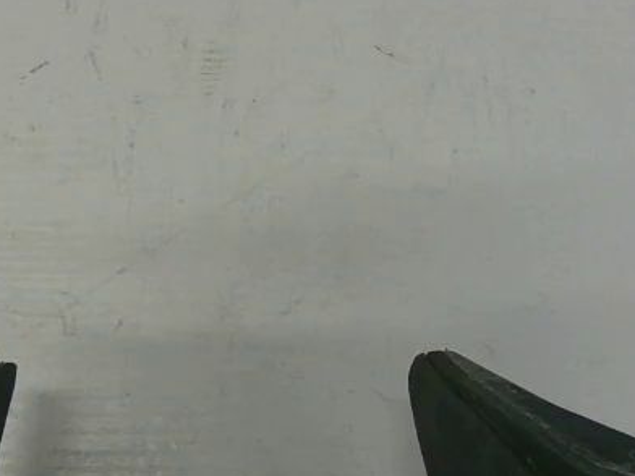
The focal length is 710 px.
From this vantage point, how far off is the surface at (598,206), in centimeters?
~22.2 cm
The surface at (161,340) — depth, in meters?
~0.179 m
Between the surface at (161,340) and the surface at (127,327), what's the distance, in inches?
~0.4 in
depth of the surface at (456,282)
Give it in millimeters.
~202 mm
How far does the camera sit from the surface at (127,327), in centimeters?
~17.8 cm
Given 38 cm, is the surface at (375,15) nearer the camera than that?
yes
